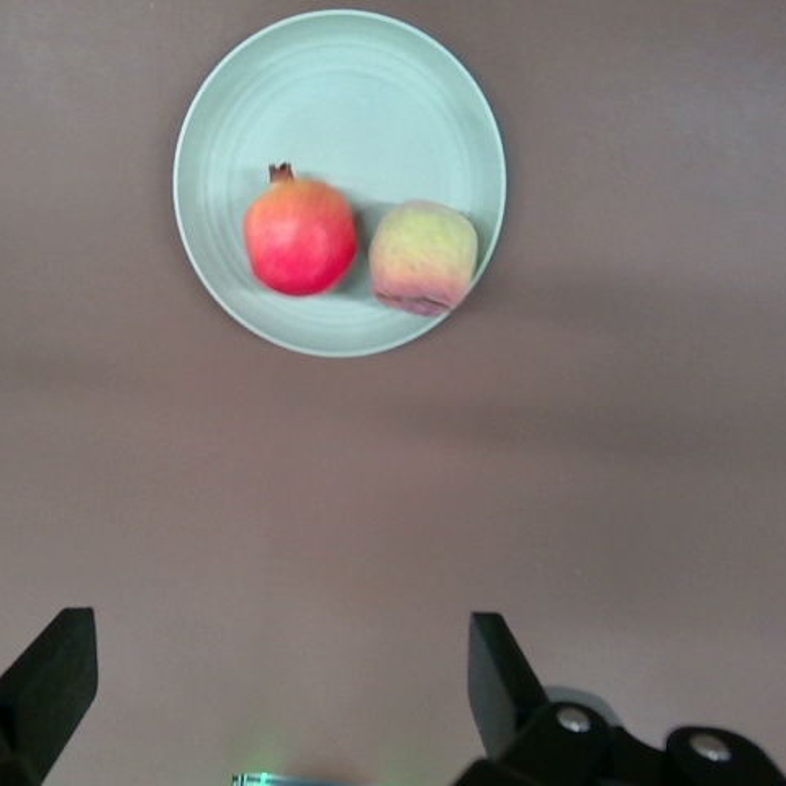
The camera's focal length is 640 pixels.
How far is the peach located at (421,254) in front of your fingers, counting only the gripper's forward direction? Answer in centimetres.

Around 25.6 cm

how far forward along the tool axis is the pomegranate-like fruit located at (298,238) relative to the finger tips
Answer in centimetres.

Around 23.8 cm

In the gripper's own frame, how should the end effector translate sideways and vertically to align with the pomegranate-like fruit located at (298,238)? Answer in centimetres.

Left by 0.6 cm and up by 12.9 cm

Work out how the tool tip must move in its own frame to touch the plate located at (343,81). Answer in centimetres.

Right by 2.2 cm, up by 24.0 cm and forward by 29.2 cm

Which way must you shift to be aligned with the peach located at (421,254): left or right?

Right

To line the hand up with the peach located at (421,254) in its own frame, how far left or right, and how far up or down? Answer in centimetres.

Right by 7.2 cm and up by 12.1 cm

